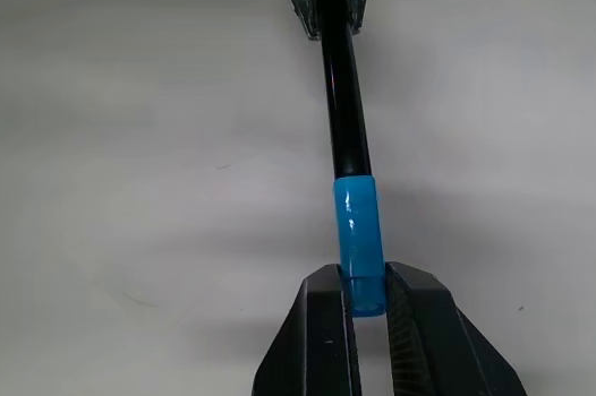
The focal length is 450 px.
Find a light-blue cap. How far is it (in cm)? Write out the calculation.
Position in the image: (355, 238)
Edge pixels: (353, 175), (368, 316)
Size in pixels = sqrt((368 - 353)**2 + (316 - 175)**2) = 142 px
Physical size ~ 3.2 cm
Depth = focal length * physical size / size in pixels = 450 * 3.2 / 142 = 10.1 cm
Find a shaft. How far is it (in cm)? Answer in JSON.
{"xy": [340, 96], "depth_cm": 11.0}
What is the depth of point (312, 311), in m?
0.074
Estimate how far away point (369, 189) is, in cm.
10.2
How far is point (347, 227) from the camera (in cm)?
10.0
